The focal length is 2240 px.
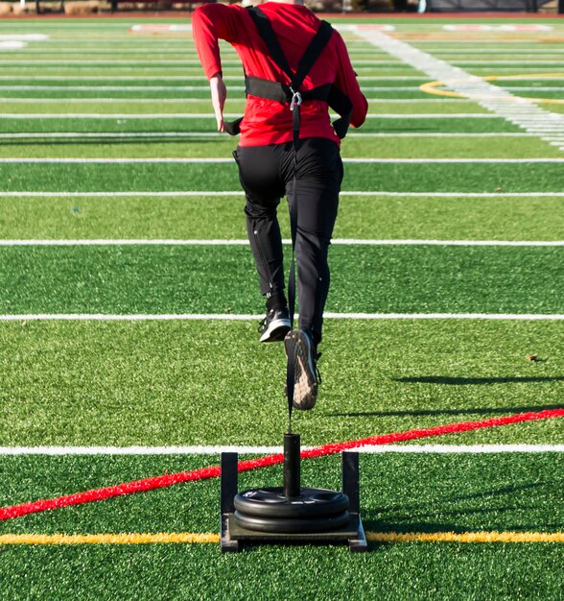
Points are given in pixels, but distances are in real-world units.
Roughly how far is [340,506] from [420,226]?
406 inches

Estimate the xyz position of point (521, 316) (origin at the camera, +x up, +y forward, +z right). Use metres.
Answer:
(-0.09, 12.85, 1.37)

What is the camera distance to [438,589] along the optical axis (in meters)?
6.77

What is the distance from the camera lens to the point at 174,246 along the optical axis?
1614 centimetres

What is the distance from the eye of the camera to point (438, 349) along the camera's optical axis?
11.6 meters

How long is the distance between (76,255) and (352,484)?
8479 millimetres

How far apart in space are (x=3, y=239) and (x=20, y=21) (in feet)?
199

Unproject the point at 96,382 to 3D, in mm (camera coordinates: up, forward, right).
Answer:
(-386, 10556, -873)

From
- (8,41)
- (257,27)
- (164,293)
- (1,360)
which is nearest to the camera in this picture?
(257,27)

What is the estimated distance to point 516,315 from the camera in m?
12.9

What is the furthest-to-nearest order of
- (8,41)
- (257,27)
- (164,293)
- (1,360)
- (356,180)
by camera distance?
(8,41)
(356,180)
(164,293)
(1,360)
(257,27)

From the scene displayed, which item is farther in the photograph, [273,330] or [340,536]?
[273,330]

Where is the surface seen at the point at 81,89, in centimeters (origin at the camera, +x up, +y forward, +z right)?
(341, 3631, -325)

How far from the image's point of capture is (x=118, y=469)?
8.54m

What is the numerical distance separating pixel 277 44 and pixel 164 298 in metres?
4.52

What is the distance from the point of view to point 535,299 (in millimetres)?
13477

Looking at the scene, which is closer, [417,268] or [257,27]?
[257,27]

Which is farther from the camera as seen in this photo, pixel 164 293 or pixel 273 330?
pixel 164 293

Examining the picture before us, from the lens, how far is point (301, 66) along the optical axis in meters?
9.17

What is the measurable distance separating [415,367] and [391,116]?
19.3m

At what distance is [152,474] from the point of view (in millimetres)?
8442

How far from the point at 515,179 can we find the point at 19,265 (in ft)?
24.6

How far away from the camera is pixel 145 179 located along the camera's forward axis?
844 inches
